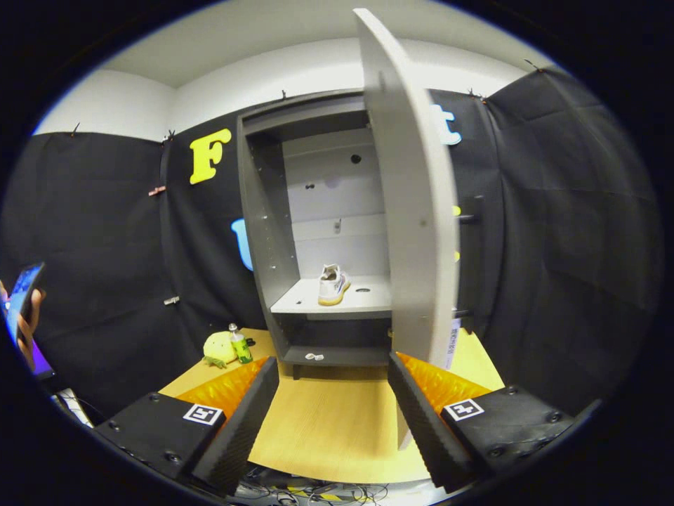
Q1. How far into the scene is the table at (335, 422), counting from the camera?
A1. Roughly 18.2 in.

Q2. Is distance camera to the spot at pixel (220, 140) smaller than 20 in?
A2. No.

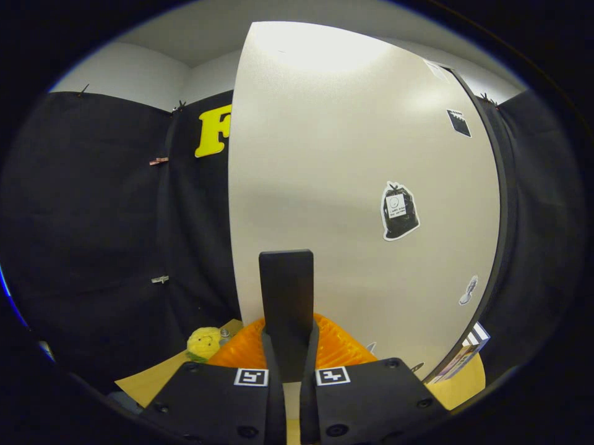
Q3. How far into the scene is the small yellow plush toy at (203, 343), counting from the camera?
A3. Roughly 20.9 in.

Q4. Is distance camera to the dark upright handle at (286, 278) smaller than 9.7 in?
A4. Yes.

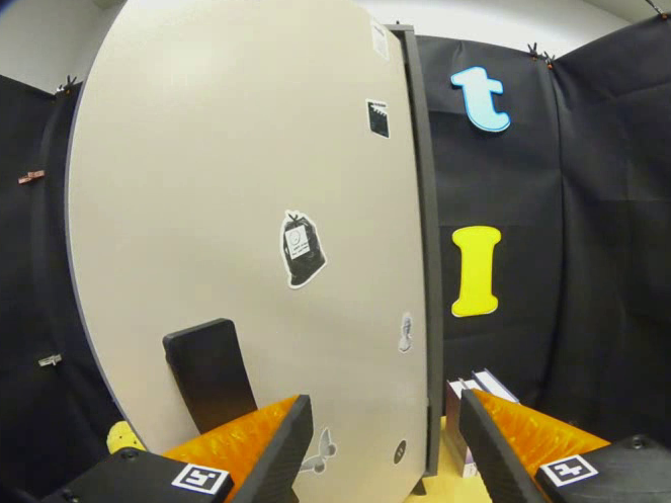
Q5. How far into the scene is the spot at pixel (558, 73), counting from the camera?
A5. Roughly 33.8 in.

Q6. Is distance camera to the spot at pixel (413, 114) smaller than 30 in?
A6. Yes.

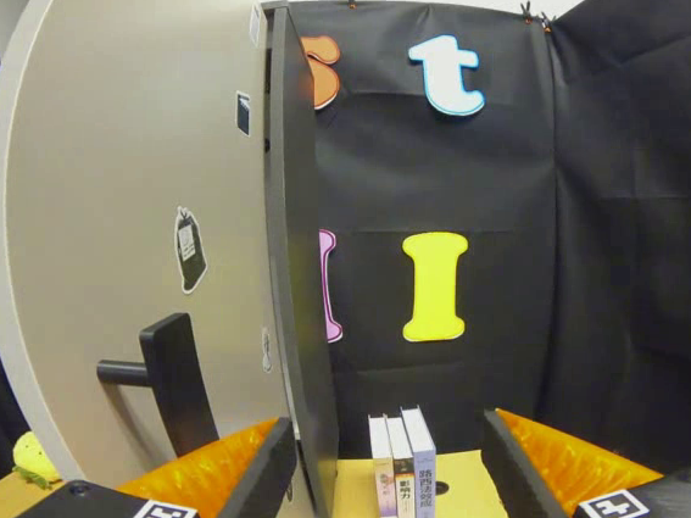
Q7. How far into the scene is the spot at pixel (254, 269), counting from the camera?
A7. Roughly 15.1 in.

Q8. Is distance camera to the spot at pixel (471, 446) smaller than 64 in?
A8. Yes.

